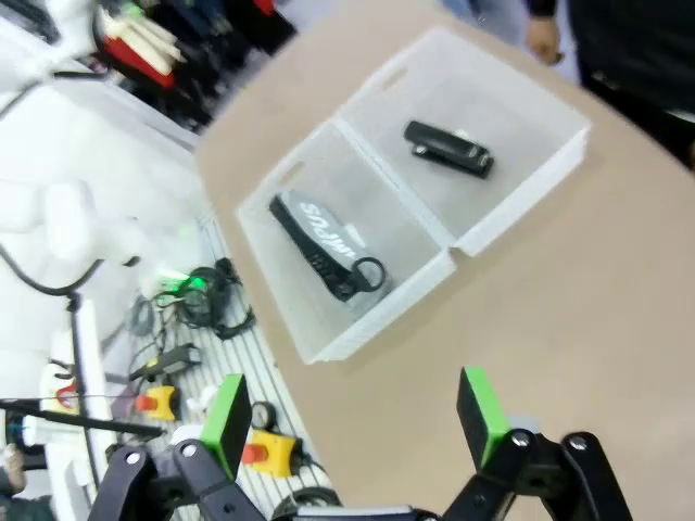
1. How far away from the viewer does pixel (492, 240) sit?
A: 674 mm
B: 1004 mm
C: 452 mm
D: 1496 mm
C
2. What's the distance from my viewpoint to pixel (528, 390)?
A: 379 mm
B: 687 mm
A
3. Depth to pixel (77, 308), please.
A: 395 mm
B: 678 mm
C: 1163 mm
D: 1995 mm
C
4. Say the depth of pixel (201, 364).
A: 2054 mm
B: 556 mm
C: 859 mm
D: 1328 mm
C
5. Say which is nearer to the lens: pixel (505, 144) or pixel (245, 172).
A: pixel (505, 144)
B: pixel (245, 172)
A
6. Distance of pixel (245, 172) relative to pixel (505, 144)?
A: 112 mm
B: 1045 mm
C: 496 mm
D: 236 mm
C
